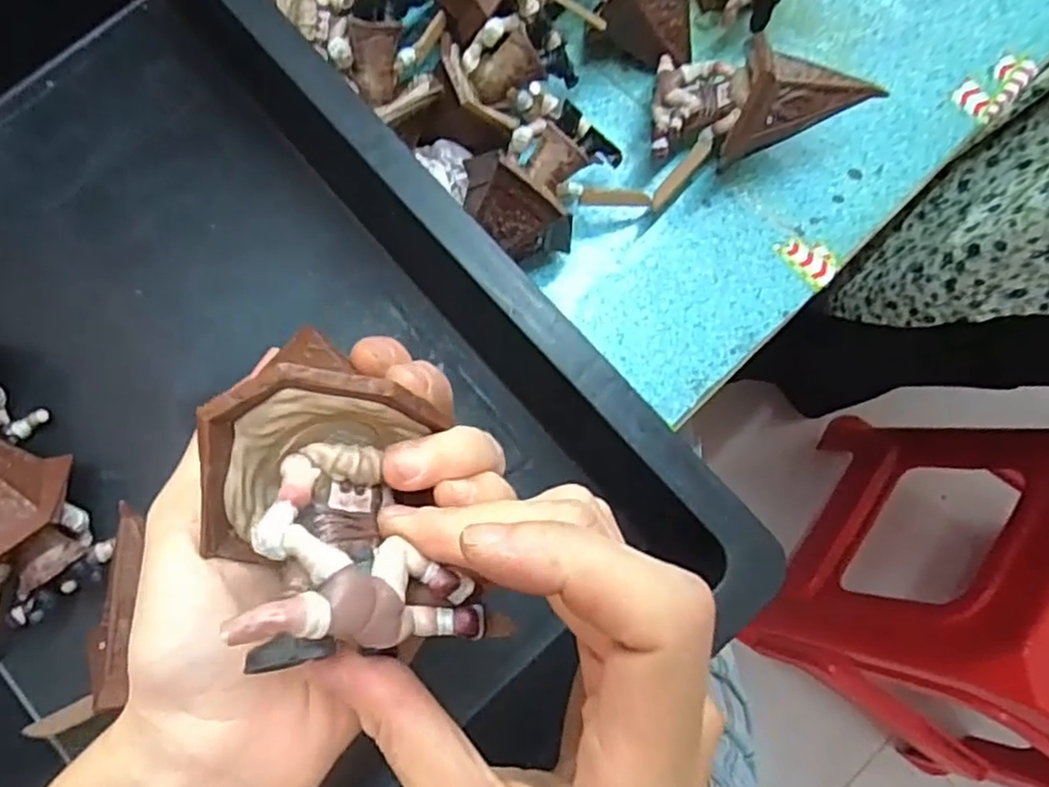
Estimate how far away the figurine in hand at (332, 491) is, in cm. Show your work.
Edges: (304, 329), (391, 650)
Real span ≈ 7.8 cm
Apparent span = sqrt((391 - 304)^2 + (650 - 329)^2) = 333 px
Focal length ≈ 670 px
Depth = focal length * real span / apparent span = 670 * 7.8 / 333 = 15.7 cm
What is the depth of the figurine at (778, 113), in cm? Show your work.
Edges: (650, 207), (883, 88)
Real span ≈ 13.2 cm
Apparent span = sqrt((883 - 650)^2 + (207 - 88)^2) = 262 px
Depth = focal length * real span / apparent span = 670 * 13.2 / 262 = 33.8 cm
